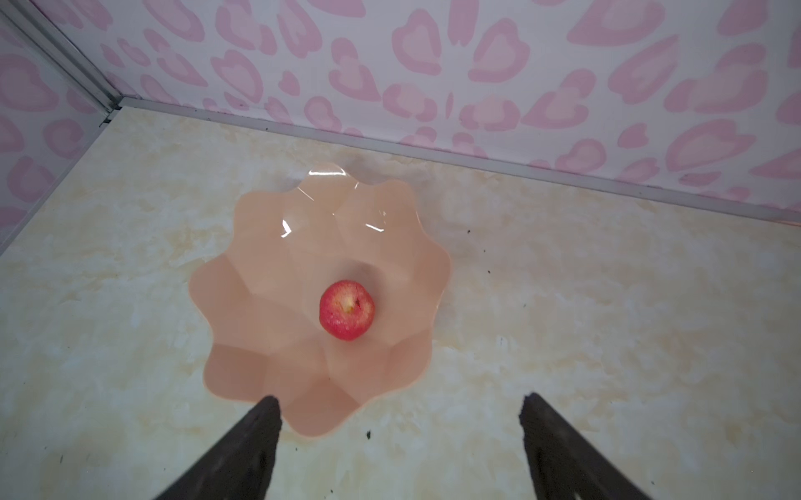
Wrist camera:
If a lid made to fit the apple were put over the peach-pink fruit bowl at pixel (335, 230), would it be too small? yes
Should the robot plan a wider path for the apple than for the peach-pink fruit bowl at pixel (335, 230)? no
